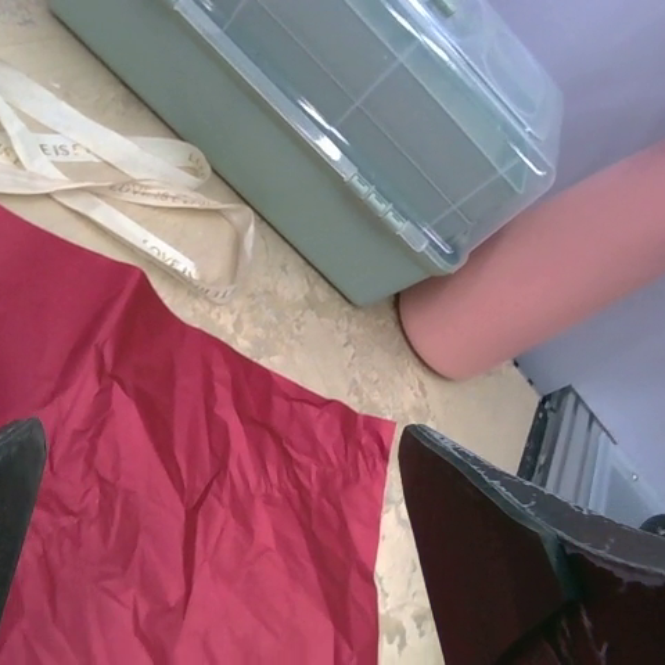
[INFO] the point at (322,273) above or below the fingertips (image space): above
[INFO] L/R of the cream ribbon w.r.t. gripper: left
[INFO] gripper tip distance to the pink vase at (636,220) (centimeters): 44.3
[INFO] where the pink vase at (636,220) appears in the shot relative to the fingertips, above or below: above
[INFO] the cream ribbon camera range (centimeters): 42.2
